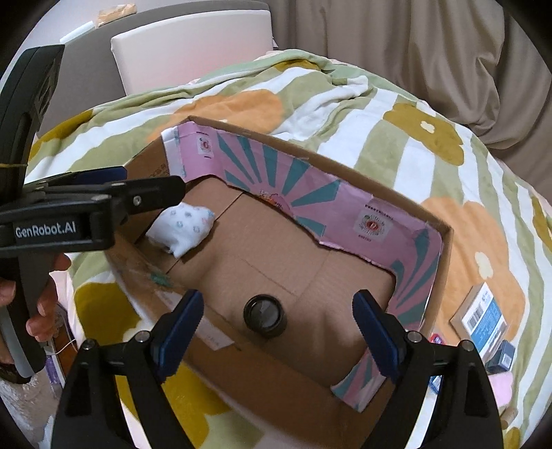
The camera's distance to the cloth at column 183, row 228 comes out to 21.0 centimetres.
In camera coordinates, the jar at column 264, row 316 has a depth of 16.9 centimetres.
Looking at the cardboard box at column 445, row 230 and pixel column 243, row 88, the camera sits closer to the cardboard box at column 445, row 230.
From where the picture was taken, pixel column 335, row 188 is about 16.3 centimetres away.
